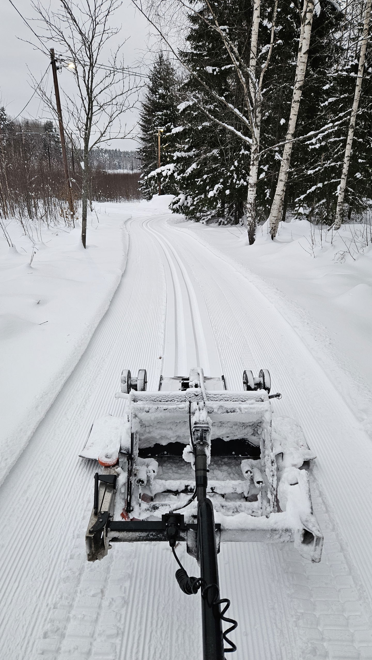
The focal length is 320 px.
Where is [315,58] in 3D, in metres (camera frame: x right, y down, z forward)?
(4.30, -9.05, 10.67)

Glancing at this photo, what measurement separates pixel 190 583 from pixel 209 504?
26 cm

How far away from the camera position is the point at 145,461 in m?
2.17

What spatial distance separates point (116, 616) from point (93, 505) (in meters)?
0.60

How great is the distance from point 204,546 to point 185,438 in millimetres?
1130

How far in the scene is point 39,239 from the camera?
33.8 ft

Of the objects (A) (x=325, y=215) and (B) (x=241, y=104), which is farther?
(A) (x=325, y=215)

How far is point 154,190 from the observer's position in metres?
28.7

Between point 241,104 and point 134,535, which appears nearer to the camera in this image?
point 134,535

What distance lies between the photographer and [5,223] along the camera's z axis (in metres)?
11.8

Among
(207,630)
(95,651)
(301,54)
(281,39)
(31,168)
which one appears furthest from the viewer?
(31,168)

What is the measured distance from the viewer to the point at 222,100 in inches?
320

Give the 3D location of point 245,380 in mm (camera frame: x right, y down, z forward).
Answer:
(467, 396, 2500)

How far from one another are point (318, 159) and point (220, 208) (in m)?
4.51

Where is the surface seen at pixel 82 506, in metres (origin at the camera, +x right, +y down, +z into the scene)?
(-0.69, 1.17, 2.13)

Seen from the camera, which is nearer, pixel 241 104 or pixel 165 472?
pixel 165 472

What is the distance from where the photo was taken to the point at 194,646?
4.91ft

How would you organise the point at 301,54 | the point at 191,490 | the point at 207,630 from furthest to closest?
the point at 301,54, the point at 191,490, the point at 207,630

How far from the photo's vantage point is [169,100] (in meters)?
11.3

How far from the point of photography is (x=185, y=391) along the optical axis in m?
2.07

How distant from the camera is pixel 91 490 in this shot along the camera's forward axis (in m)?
2.23

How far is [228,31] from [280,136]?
4.13 meters

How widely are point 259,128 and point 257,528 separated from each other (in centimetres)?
1017
